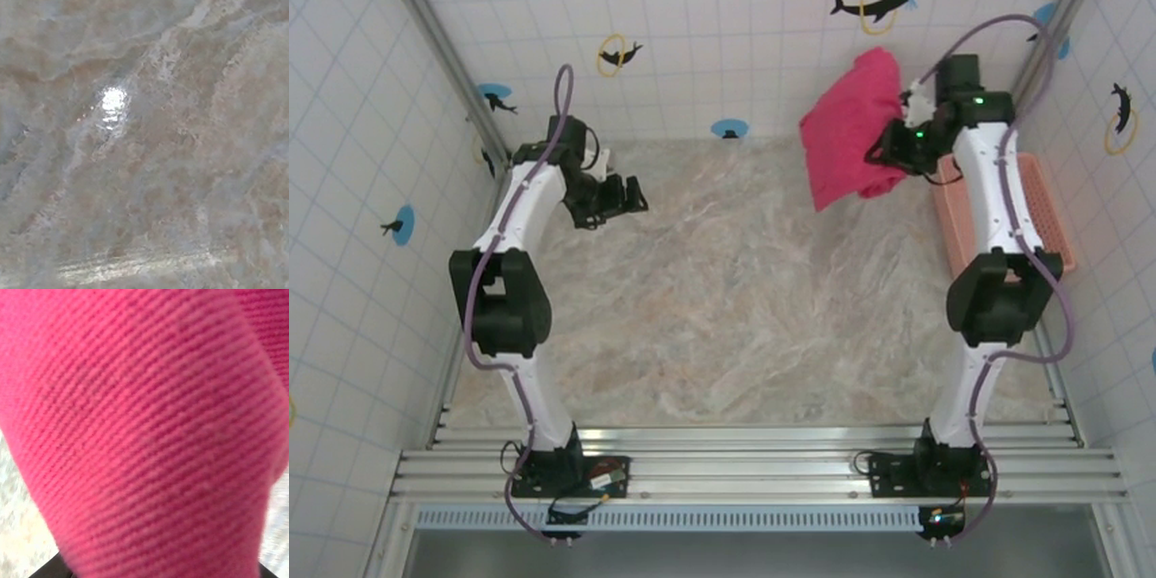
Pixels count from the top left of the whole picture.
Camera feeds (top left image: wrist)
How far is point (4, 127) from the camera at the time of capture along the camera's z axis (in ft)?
0.689

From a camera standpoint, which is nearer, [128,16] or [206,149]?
[128,16]

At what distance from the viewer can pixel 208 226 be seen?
0.264 metres

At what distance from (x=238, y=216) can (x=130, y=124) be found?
3.43 inches

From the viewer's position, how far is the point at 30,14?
21.1 cm

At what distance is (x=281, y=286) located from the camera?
0.958 feet

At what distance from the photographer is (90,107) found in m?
0.227

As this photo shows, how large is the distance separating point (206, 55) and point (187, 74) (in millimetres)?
15

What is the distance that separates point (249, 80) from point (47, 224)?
0.448 ft

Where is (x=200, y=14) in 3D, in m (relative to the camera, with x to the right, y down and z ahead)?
(0.029, -0.068, 0.250)

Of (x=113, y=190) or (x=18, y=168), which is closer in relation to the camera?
(x=18, y=168)

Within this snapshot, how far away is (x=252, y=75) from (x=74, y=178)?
0.117 metres

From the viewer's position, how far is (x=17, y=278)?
0.218m

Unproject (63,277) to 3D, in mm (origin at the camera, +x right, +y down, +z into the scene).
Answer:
(-41, 67, 229)

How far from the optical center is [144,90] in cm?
24.0

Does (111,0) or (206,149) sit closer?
(111,0)

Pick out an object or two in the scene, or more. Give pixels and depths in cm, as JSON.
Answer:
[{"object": "pale marbled worktop", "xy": [103, 56], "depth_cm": 22.8}]

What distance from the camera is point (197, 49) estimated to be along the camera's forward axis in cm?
25.1
